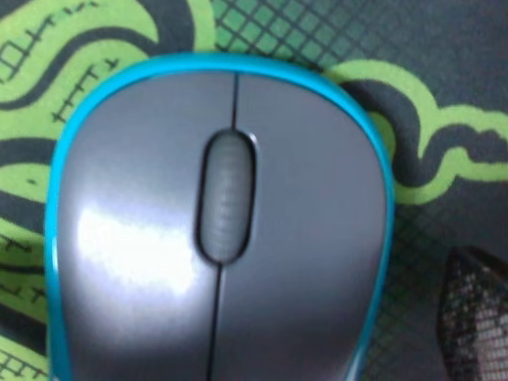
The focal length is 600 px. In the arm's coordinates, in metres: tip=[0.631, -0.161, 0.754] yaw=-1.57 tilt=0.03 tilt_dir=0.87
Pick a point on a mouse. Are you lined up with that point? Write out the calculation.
Mouse: pixel (219, 216)
Going straight down, the gripper lands at: (211, 298)
Offset right in the image ≈ 0.001 m
Offset up in the image ≈ 0.027 m
Image right, in the arm's axes = (cos(yaw), sin(yaw)) = (cos(-1.57), sin(-1.57)) = (0.001, -1.000)
Image up, in the arm's axes = (-sin(yaw), cos(yaw)) = (1.000, 0.001)
Move = offset right × image right + offset up × image up = 0.001 × (0.001, -1.000) + 0.027 × (1.000, 0.001) = (0.027, -0.001) m
Goal = tip + move = (0.631, -0.161) + (0.027, -0.001) = (0.658, -0.162) m
Distance to move = √(0.027² + (-0.001)²) = 0.027 m
Lined up (within 0.02 m)? 0.027 ≥ 0.02, so no
